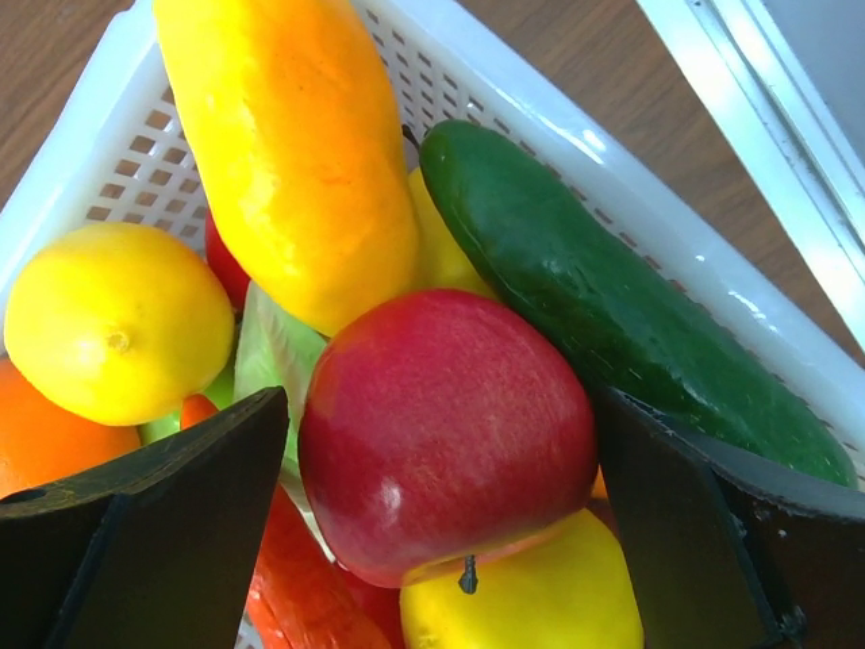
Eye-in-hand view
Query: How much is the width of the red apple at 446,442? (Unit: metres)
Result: Maybe 0.067 metres.
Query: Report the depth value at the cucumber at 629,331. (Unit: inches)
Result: Estimated at 5.4 inches.
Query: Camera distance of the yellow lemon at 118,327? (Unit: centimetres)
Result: That's 14.5 centimetres.
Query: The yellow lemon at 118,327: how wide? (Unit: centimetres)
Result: I'd put it at 5.9 centimetres.
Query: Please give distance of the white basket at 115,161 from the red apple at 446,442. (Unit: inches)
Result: 6.1 inches
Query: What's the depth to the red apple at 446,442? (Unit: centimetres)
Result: It's 10.6 centimetres away.
